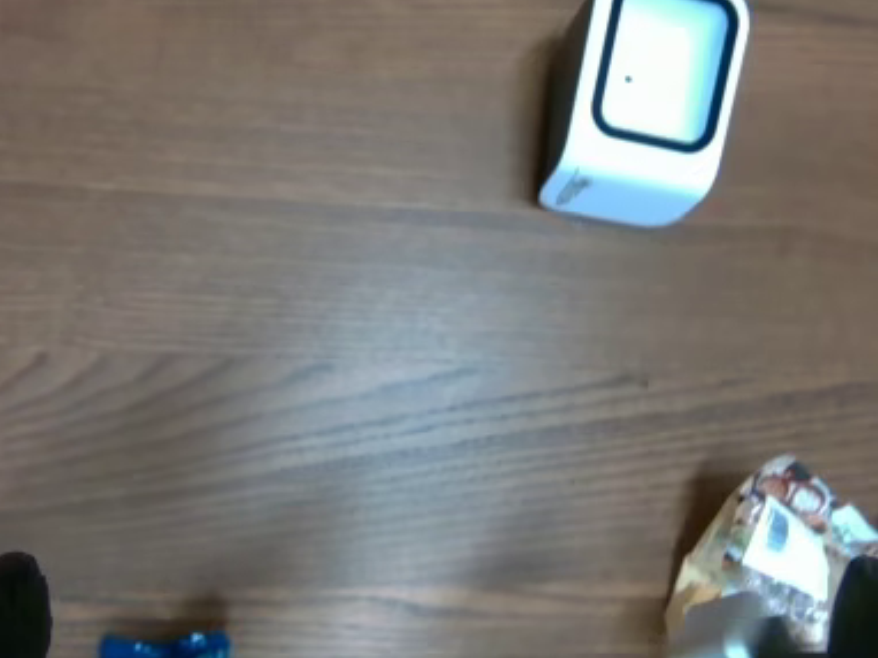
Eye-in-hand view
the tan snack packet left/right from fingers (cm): 18 right
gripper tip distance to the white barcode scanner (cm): 37
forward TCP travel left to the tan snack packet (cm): 23
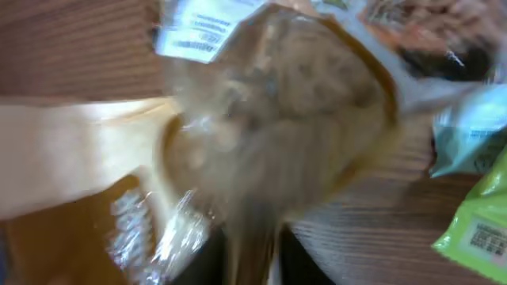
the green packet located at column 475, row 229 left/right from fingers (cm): 10 right
